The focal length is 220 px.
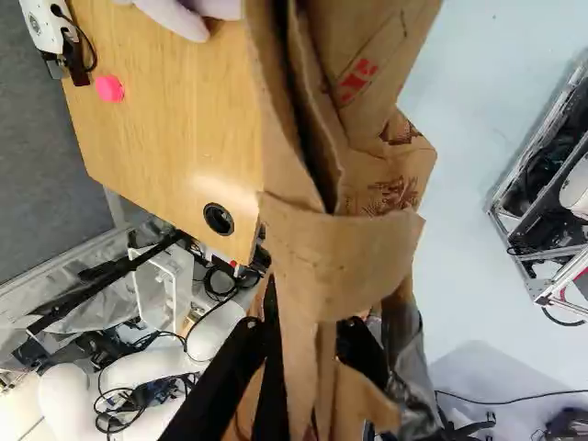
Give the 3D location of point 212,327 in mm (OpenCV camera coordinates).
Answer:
(-317, 345, 771)

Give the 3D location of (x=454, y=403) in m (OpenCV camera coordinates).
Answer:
(1.103, 1.269, 1.568)

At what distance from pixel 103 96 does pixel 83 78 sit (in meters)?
0.072

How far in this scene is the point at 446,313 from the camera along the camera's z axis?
124.0cm

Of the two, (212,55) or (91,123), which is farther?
(91,123)

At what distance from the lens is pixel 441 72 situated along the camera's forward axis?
748 millimetres

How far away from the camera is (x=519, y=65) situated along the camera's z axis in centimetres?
66.3

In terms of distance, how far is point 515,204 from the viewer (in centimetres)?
77.8

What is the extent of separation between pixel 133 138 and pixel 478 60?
1.042 m

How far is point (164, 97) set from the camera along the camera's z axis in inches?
16.52

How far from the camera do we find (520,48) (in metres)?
0.641

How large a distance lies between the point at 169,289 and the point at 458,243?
4.539 feet

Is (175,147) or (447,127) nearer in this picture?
(175,147)

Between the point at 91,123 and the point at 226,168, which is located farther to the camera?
the point at 91,123

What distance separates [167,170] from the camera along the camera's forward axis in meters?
0.520

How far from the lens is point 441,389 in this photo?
5.235 feet

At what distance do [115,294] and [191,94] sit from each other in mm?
1714
